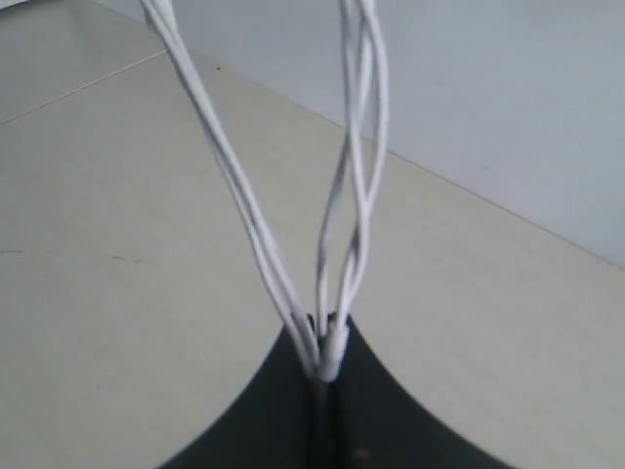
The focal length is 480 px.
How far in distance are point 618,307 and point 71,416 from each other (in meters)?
0.525

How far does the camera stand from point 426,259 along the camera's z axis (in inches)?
20.83

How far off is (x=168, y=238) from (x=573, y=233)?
45.4cm

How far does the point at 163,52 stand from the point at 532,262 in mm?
696

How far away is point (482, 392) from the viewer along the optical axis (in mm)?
427

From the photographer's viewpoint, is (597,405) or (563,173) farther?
(563,173)

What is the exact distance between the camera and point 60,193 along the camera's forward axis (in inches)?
24.13

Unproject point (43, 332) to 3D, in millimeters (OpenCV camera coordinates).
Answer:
(-262, 114, 476)

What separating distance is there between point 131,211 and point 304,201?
0.211m

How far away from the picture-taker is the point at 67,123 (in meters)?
0.719

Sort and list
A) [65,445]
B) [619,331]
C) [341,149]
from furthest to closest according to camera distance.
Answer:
1. [341,149]
2. [619,331]
3. [65,445]

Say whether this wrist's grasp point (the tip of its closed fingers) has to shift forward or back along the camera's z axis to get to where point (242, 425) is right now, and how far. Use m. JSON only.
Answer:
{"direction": "back", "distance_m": 0.048}

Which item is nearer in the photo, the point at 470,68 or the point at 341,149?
the point at 470,68

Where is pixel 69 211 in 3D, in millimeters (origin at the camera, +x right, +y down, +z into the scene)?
(-294, -5, 591)

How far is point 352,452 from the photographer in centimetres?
6.4

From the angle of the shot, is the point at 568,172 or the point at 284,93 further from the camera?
the point at 284,93

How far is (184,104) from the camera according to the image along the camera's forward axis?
749 mm

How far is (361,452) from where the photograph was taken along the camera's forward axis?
6.3 cm

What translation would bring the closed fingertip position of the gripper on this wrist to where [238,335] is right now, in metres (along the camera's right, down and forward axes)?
(-0.072, 0.083, 0.349)

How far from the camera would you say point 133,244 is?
21.70 inches

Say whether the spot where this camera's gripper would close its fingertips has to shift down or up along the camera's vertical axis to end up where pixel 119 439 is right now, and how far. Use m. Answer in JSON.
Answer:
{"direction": "down", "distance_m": 0.152}

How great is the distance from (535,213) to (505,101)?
14.0 cm

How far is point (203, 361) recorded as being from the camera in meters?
0.451

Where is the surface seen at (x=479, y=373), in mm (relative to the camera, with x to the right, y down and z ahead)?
(153, 143, 439)

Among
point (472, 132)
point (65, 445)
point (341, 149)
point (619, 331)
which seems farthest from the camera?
point (341, 149)

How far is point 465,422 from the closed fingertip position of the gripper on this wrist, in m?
0.347

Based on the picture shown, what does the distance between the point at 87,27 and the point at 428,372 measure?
2.924 feet
